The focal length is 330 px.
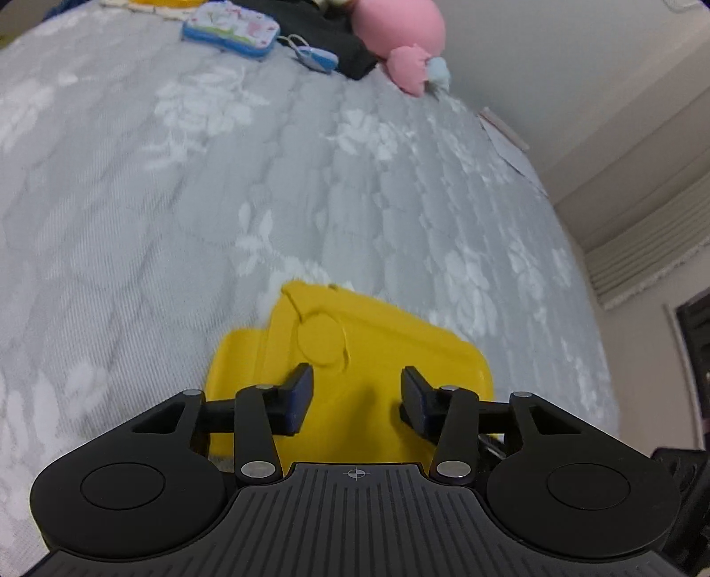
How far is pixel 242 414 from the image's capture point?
0.084 m

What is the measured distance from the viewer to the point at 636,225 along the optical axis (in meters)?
1.265

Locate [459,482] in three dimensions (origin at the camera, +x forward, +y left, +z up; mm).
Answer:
(58, -21, -39)

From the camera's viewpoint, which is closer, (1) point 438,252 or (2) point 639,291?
(1) point 438,252

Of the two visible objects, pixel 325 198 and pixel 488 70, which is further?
pixel 488 70

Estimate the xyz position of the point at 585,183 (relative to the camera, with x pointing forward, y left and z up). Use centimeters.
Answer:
(120.1, -105.1, 50.3)

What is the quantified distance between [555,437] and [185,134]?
0.360 metres

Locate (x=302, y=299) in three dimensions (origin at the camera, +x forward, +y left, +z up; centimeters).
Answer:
(17.8, 2.9, -0.4)

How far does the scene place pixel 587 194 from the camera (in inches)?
49.49

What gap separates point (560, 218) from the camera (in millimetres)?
1414

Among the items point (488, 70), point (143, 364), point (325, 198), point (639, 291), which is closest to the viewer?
point (143, 364)

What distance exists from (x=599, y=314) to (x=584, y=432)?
1.691 m

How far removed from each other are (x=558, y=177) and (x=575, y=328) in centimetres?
91.0

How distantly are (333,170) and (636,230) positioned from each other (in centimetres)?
174.9

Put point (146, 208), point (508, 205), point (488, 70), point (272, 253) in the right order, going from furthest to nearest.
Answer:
point (488, 70)
point (508, 205)
point (272, 253)
point (146, 208)

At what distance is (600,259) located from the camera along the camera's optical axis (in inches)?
56.36

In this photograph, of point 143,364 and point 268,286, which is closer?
point 143,364

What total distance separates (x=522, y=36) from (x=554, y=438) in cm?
126.1

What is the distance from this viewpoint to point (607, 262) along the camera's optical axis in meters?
1.388

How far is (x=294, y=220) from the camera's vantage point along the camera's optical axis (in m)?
0.309

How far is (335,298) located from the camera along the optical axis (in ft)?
0.614

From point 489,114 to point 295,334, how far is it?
115.9cm

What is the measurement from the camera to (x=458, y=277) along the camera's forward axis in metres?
0.423
